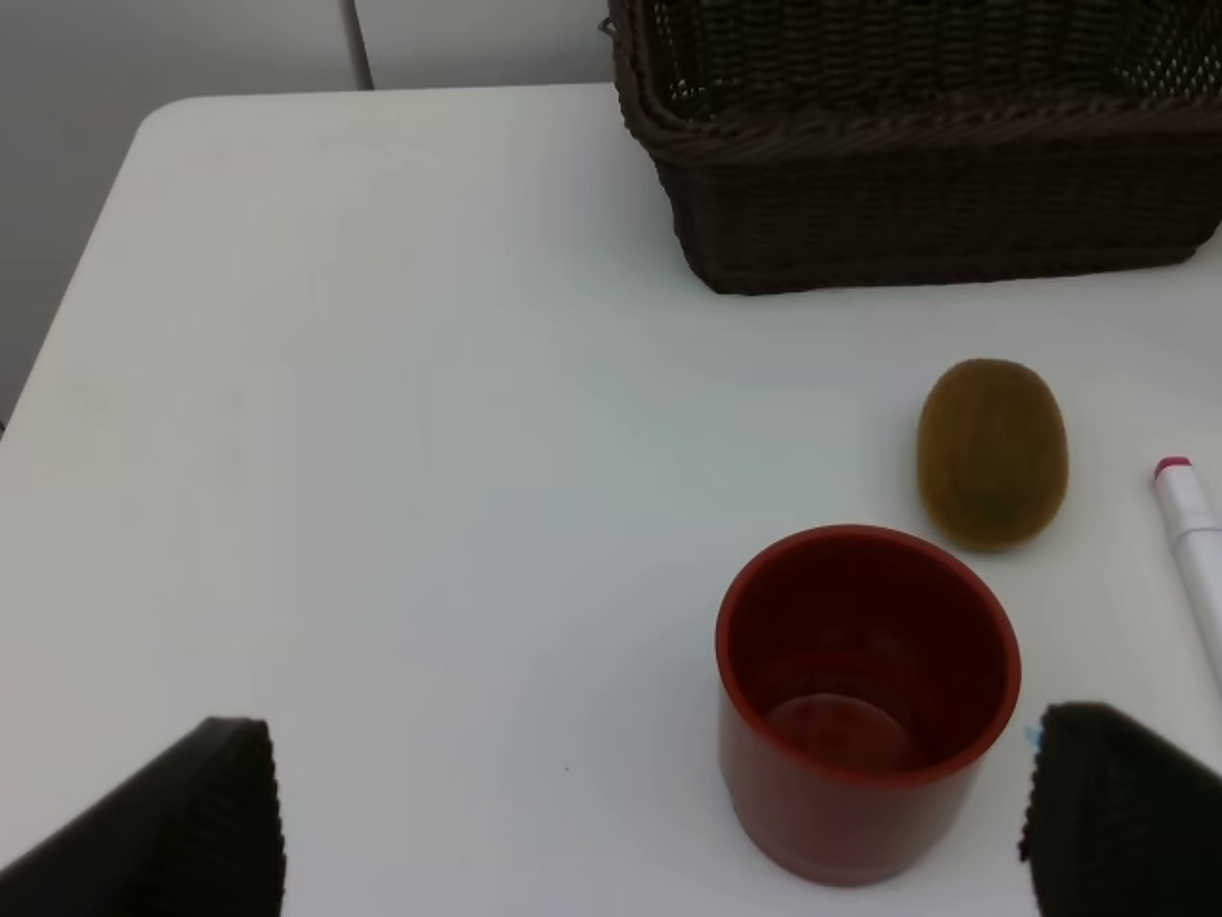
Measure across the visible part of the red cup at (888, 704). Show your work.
True size ≈ 7.8 cm
Opposite edges: (722, 704), (1014, 704)
Size in pixels = 1014 - 722 = 292 px
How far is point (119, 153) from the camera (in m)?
0.72
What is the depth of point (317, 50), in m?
0.67
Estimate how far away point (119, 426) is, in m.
0.51
